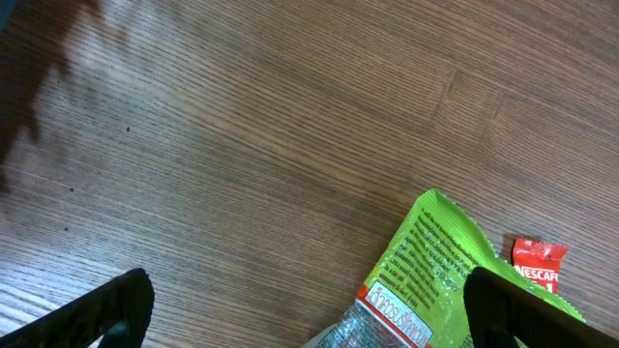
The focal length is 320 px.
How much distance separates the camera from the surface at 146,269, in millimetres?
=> It's 179 millimetres away.
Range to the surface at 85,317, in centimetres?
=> It's about 6.8 centimetres away.
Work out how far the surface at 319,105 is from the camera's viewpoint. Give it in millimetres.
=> Approximately 191 millimetres.
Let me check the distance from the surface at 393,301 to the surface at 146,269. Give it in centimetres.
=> About 13.9 centimetres apart.
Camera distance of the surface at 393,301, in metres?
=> Around 0.164 metres.
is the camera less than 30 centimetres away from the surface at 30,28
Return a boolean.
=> True
